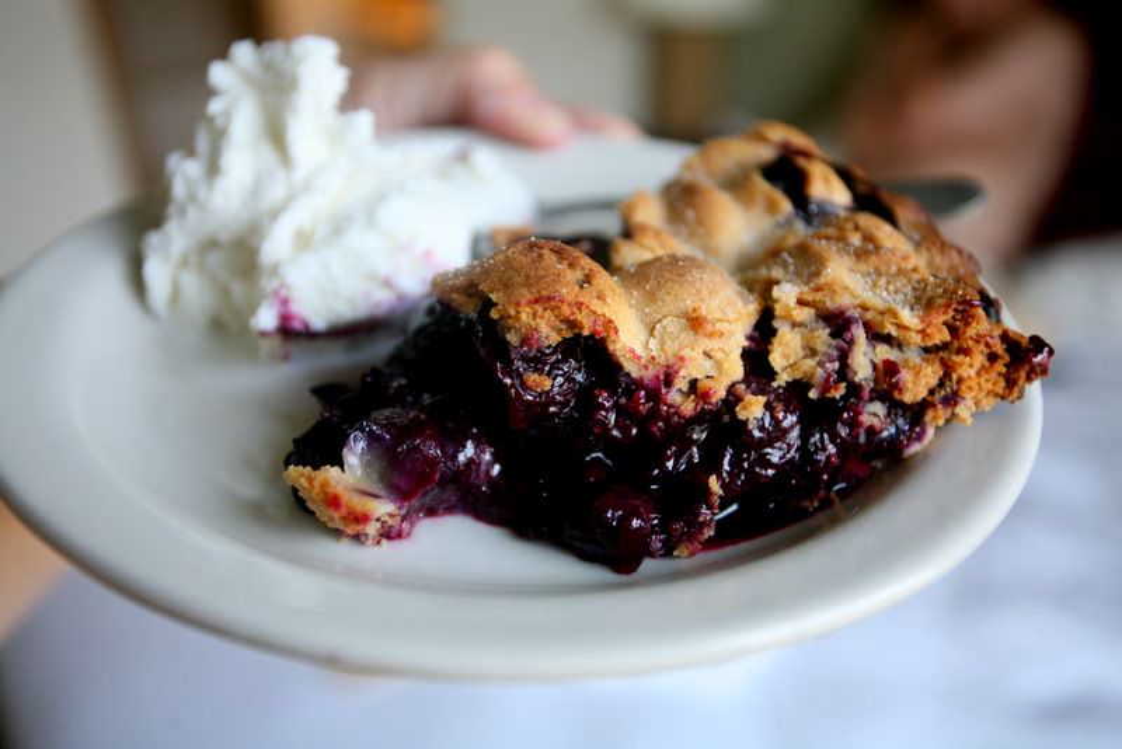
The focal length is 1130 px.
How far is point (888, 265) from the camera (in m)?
0.191
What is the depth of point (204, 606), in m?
0.146
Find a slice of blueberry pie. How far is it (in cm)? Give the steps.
Location: (672, 369)
Edge pixels: (285, 476), (981, 285)
Span in the image = √((981 − 285)² + (476 − 285)²) = 722 px
Real span ≈ 11.4 cm
Depth = focal length × real span / span in the image = 1130 × 11.4 / 722 = 17.8 cm
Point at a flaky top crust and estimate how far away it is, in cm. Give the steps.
Location: (770, 270)
Edge pixels: (438, 278), (1027, 341)
Span in the image = √((1027 − 438)² + (341 − 278)²) = 592 px
Real span ≈ 9.6 cm
Depth = focal length × real span / span in the image = 1130 × 9.6 / 592 = 18.3 cm
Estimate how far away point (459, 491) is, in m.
0.179
